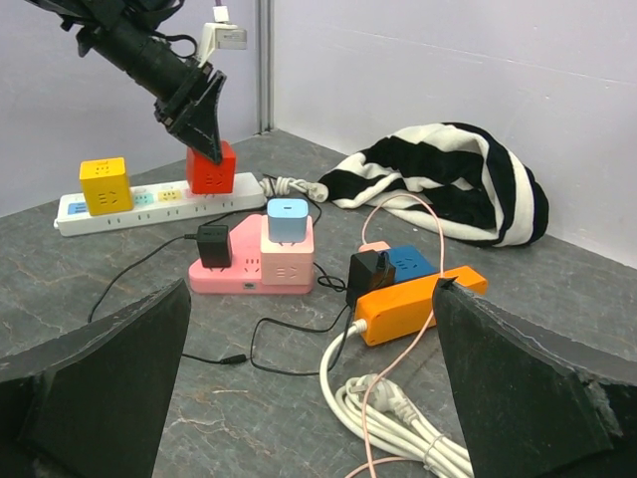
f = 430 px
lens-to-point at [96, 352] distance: 8.6 cm
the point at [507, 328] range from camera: 9.8 cm
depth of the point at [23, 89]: 66.8 cm
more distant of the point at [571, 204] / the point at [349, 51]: The point at [349, 51]
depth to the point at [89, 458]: 8.3 cm
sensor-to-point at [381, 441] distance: 36.4 cm
